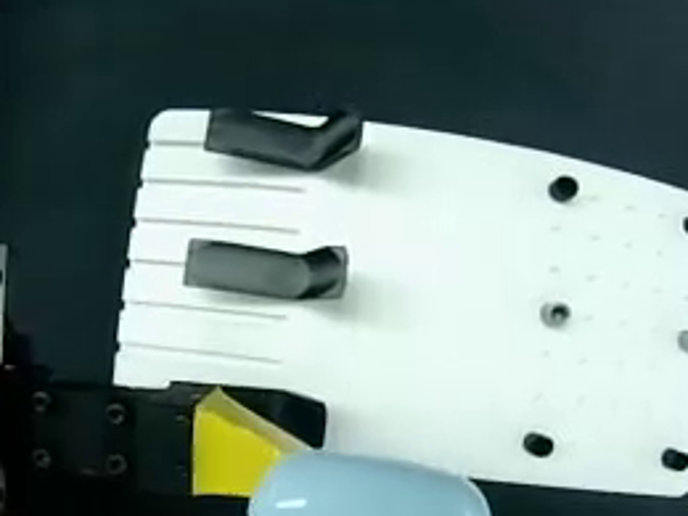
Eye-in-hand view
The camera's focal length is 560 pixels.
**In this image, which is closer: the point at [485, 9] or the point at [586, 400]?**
point at [586, 400]

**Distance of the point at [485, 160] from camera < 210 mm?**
no

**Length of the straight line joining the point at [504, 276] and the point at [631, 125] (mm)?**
121

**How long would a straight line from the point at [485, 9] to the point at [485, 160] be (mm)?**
97

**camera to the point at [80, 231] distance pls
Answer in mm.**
264

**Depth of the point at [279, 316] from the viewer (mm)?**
249

